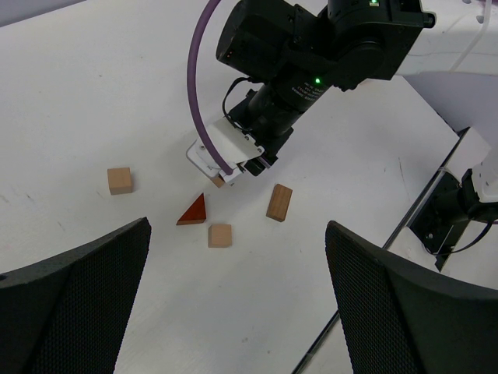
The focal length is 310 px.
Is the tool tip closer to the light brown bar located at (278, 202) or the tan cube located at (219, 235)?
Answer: the tan cube
